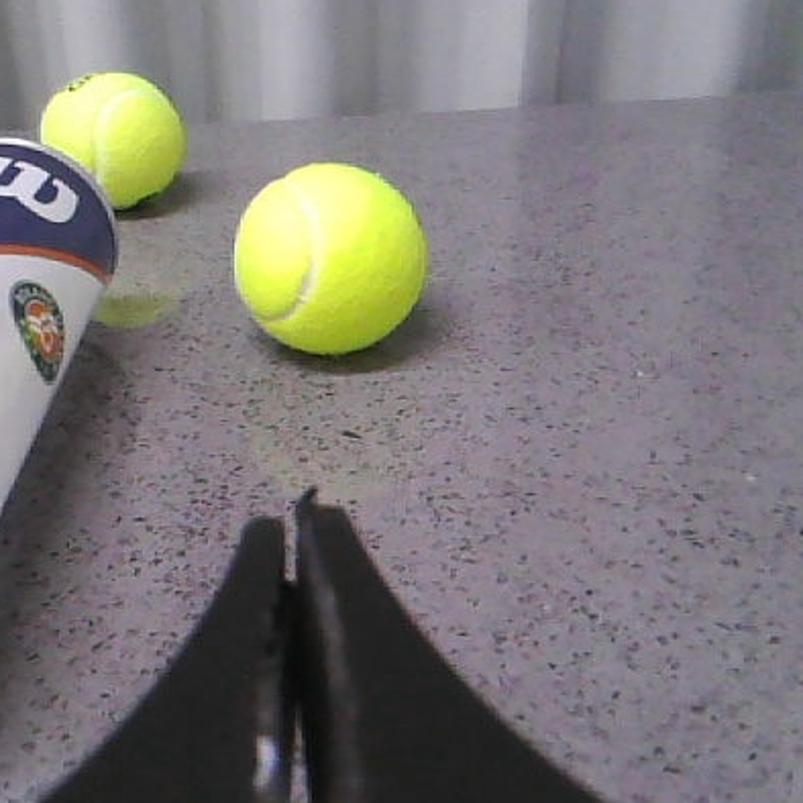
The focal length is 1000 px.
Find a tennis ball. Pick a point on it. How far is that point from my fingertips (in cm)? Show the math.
Where the fingertips would meet: at (299, 586), depth ≈ 11.7 cm
Tennis ball: at (329, 235), depth ≈ 31.5 cm
Ahead = object depth − fingertip depth = 31.5 − 11.7 = 19.8 cm
Right of the fingertips ≈ 1.1 cm
Down from the fingertips ≈ -5.7 cm
Total distance = √(ahead² + right² + down²) = √(19.8² + 1.1² + (-5.7)²) = 20.6 cm
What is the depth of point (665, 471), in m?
0.279
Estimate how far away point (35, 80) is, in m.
0.638
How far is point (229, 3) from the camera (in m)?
0.619
